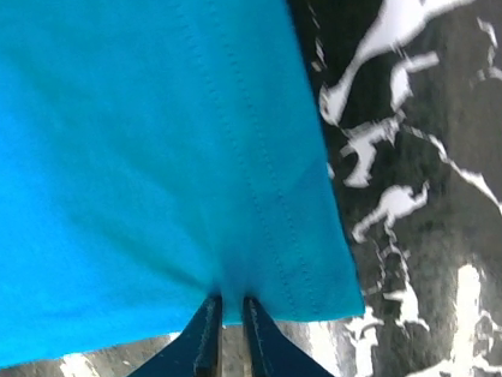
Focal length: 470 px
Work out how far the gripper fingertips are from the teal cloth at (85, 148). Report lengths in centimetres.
6.5 centimetres.
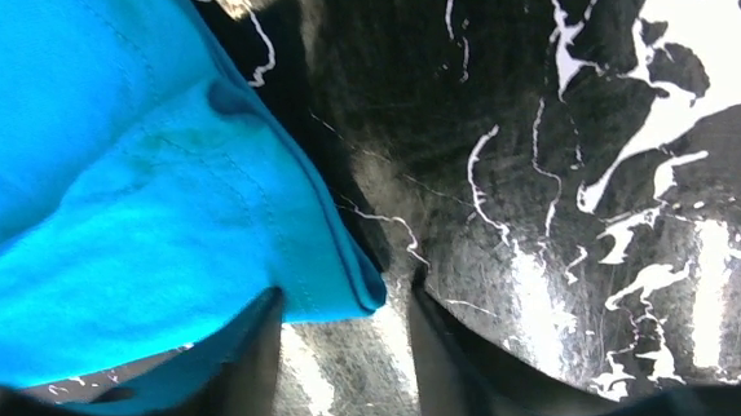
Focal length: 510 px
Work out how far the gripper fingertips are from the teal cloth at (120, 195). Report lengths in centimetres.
6.7 centimetres.
